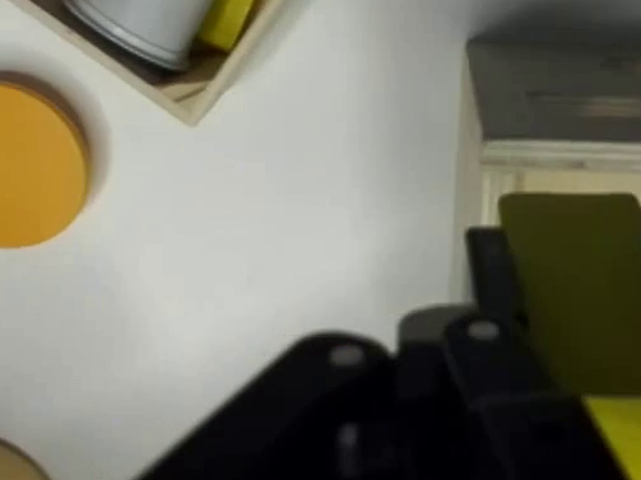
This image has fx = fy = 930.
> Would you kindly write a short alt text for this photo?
A black gripper works above a white tabletop with wooden containers and a round orange object around it.
> Seen from the camera, which is farther off, point <82, 322> or the block at <613, 298>?
point <82, 322>
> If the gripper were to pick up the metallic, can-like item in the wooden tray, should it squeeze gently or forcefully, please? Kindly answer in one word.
Gently
> For the log: distance between the block at <613, 298> and point <278, 329>?
288mm
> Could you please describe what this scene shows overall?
A dark robotic gripper reaches over a white surface, with a yellow object that looks partly shaded at its jaws. A wooden tray holding a metallic, can-like item and something yellow sits at the top, and a light wooden box with a grey top is on the right. A round orange object is at the left edge.
> Is the camera closer to point <353, 94> than to point <593, 262>? (Y/N)
N
